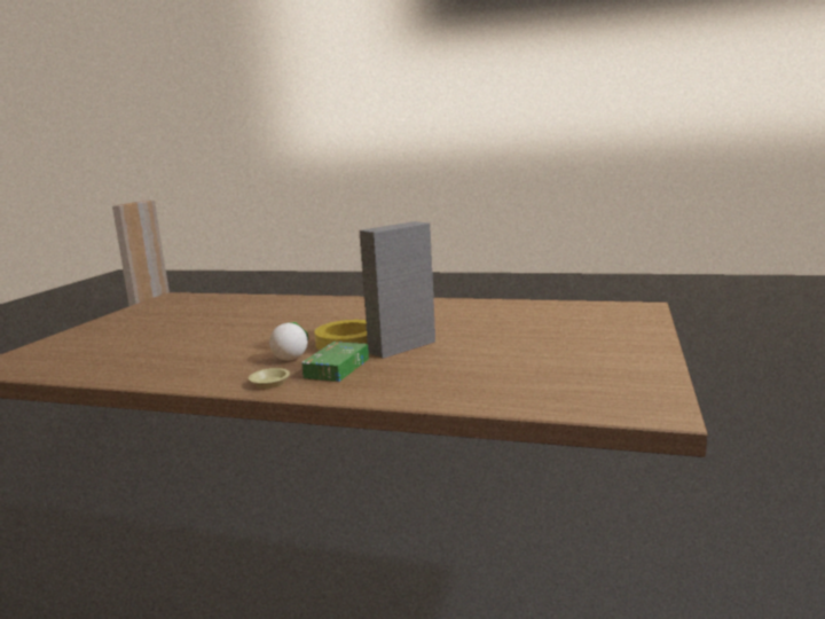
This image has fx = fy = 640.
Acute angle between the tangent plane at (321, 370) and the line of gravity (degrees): 1
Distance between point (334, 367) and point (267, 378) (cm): 10.2
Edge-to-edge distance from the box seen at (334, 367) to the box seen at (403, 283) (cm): 1.7
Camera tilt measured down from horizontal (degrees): 15
